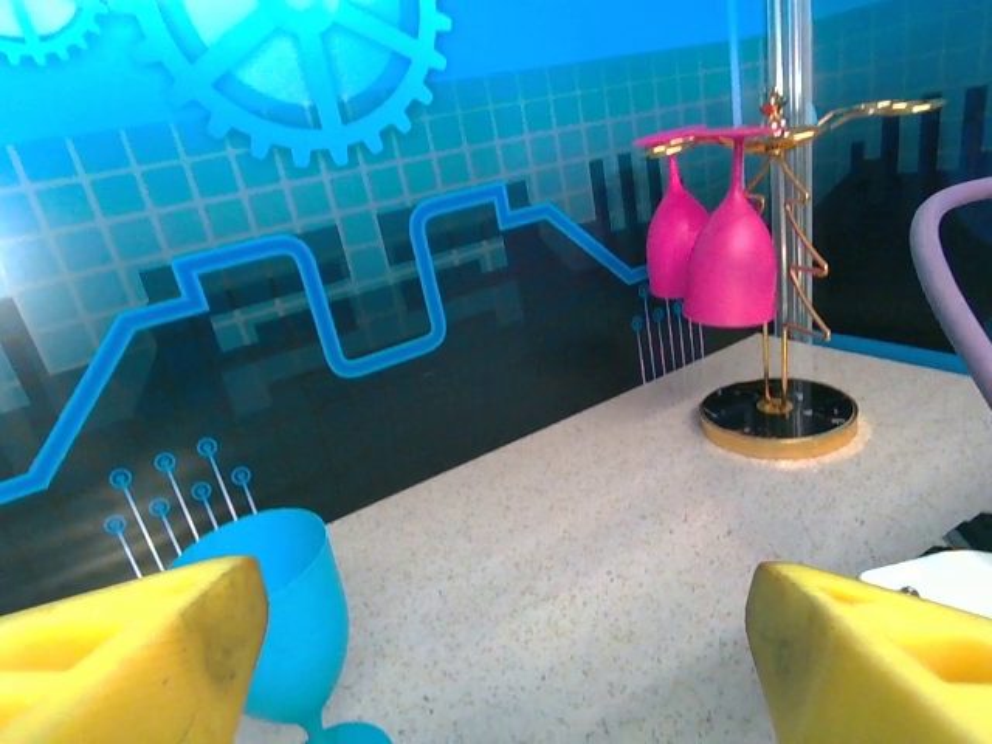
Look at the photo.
How far forward along the gripper's axis does the blue goblet located at (304, 647) sit relative to the gripper's fingertips?
12.7 cm
Looking at the image, how far left or right of the fingertips is the blue goblet located at (304, 647)?
Left 9.6 cm
To aim at the blue goblet located at (304, 647), must I shift up or down in what my camera sees?
Down
